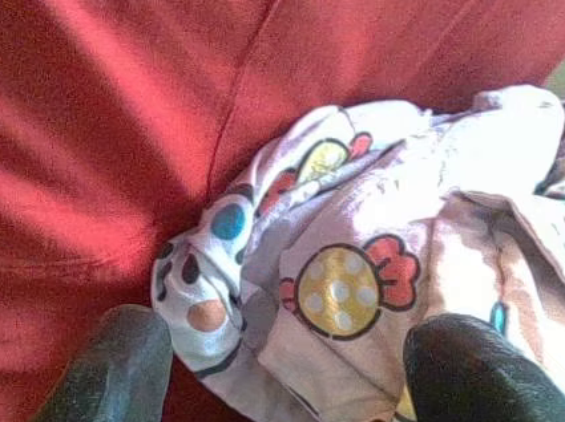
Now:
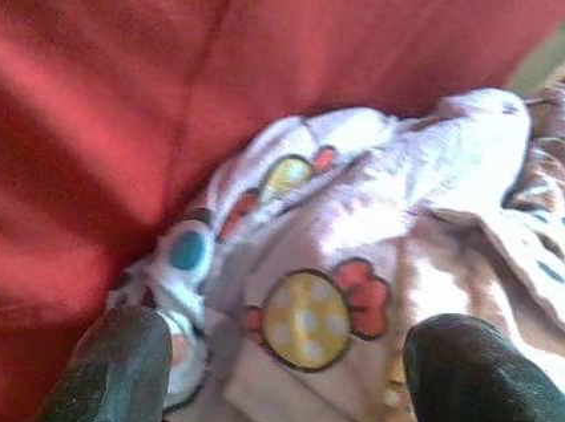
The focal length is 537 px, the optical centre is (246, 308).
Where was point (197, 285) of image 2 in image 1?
[236, 255]
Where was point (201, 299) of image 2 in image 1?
[239, 268]
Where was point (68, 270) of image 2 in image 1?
[120, 233]
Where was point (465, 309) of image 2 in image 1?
[492, 287]
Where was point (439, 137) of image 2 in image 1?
[473, 127]
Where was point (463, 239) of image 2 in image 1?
[493, 220]
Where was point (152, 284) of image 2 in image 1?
[195, 252]
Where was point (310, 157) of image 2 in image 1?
[347, 142]
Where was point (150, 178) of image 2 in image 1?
[198, 152]
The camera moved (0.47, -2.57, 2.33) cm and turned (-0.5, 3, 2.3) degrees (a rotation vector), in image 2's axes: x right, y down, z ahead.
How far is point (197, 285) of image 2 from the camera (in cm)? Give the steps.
Same point in image 1: (236, 255)
Lens distortion: small
Corrected for the turn = (236, 255) rotated by (0.5, -3, -2.3) degrees = (206, 251)
Disparity in y = 251 - 285 = -34 px
Pixels from centre = 251 - 308 = -57 px
Depth = (focal length * move down - pixels from centre * move ahead) / disparity = (537 * (-2.57) - (-57) * 2.33) / (-34) = (-1380.09 - (-132.81)) / (-34) = -1247.28 / (-34) = 36.7 cm
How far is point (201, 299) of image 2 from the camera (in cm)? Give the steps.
Same point in image 1: (239, 268)
Lens distortion: small
Corrected for the turn = (239, 268) rotated by (0.5, -3, -2.3) degrees = (209, 264)
Disparity in y = 264 - 299 = -35 px
Pixels from centre = 264 - 308 = -44 px
Depth = (focal length * move down - pixels from centre * move ahead) / disparity = (537 * (-2.57) - (-44) * 2.33) / (-35) = (-1380.09 - (-102.52)) / (-35) = -1277.57 / (-35) = 36.5 cm
